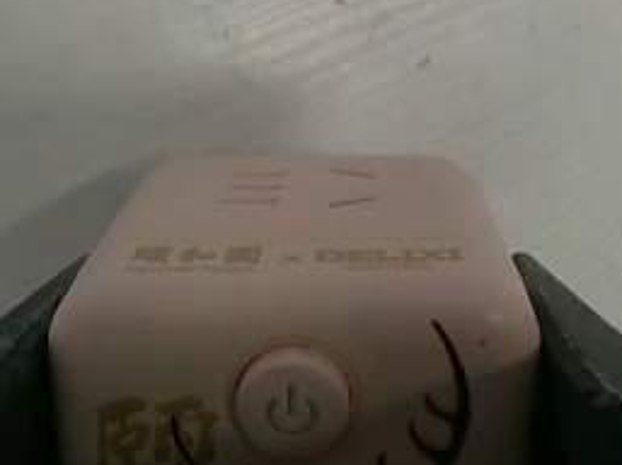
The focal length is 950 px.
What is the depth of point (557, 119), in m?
0.217
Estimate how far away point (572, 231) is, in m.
0.225
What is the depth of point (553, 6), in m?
0.210
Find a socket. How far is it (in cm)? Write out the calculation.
Location: (294, 369)
Endpoints: (59, 420), (528, 420)
Size in pixels = 528 - 59 = 469 px
True size ≈ 5.2 cm
Distance from the camera = focal length * true size / size in pixels = 950 * 5.2 / 469 = 10.5 cm
